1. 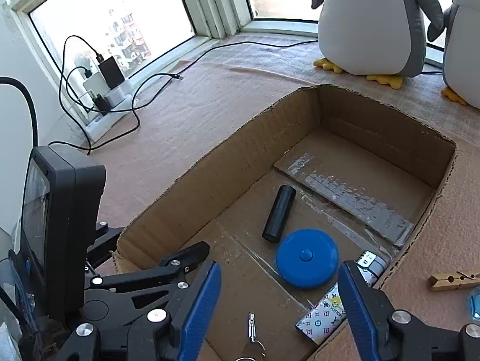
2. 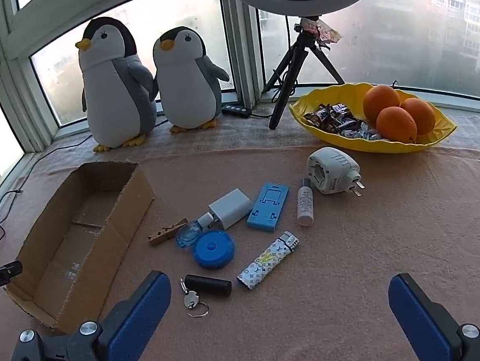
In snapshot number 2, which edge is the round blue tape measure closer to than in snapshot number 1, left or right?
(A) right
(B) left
B

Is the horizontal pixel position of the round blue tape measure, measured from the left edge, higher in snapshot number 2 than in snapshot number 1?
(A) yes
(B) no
B

